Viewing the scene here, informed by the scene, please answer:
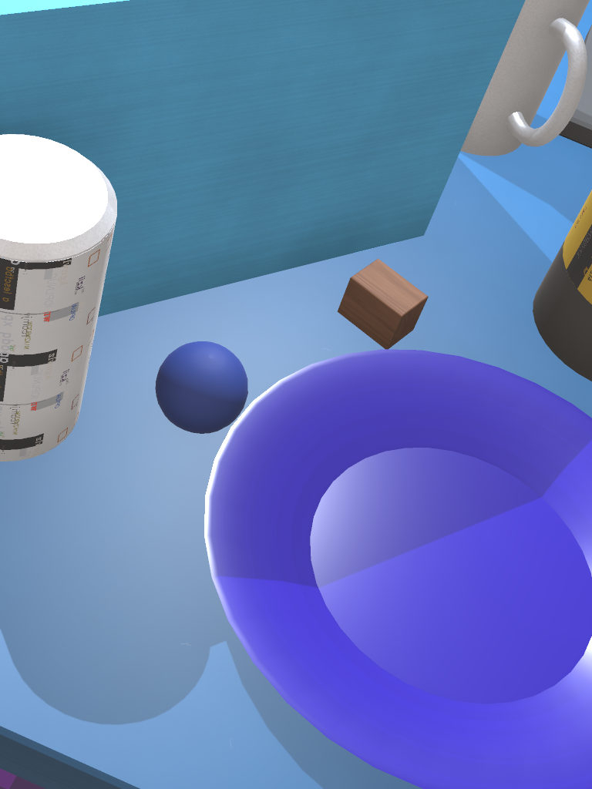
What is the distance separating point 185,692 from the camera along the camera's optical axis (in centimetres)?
47.5

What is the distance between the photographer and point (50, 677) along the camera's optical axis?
466 millimetres

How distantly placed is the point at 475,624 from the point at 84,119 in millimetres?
255

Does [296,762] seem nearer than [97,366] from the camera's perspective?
Yes

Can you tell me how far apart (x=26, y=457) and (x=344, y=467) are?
137 mm

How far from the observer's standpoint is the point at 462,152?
0.743 metres

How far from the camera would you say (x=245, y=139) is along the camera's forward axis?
54.9 cm

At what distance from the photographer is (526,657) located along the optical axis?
518 millimetres

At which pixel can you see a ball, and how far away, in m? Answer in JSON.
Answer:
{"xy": [201, 387], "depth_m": 0.528}

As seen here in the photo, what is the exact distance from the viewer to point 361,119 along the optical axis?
581 mm

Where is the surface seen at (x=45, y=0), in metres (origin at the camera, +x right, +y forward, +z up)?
(-0.087, 0.445, 0.138)

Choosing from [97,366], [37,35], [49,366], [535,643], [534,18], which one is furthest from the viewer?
[534,18]

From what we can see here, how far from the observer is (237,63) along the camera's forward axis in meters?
0.511

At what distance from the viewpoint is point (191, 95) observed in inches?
20.12

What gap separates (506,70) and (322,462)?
27.5 centimetres

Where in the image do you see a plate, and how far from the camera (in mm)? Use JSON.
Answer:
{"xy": [416, 565], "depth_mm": 535}

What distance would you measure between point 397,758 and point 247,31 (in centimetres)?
28.3

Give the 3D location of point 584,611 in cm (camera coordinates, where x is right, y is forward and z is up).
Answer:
(12.3, 54.1, -9.2)

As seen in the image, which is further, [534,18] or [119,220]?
[534,18]
